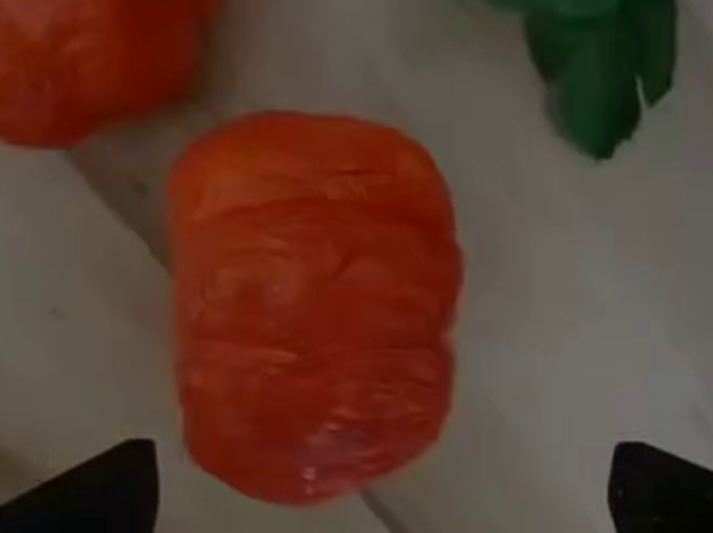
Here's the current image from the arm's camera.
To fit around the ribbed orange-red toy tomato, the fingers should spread 5.0 centimetres.
